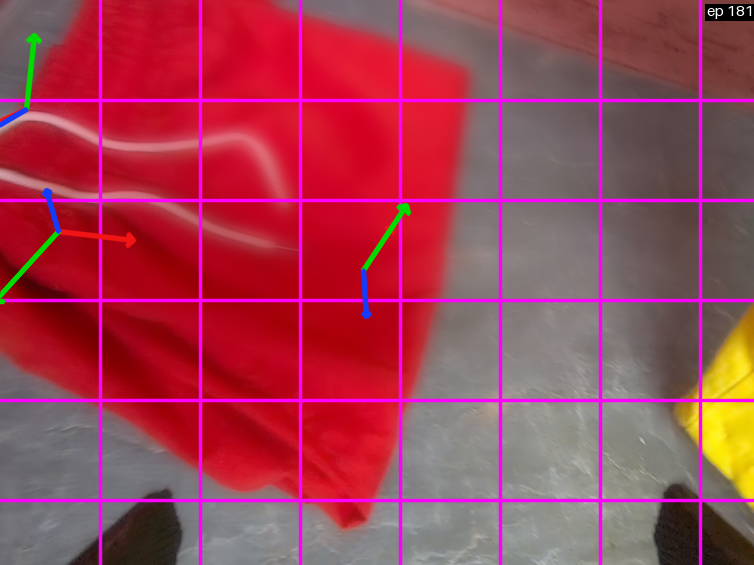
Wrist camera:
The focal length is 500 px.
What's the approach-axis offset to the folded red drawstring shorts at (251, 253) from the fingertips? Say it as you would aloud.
Twenty-two centimetres
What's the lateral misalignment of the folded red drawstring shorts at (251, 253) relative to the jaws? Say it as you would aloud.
Ten centimetres to the left
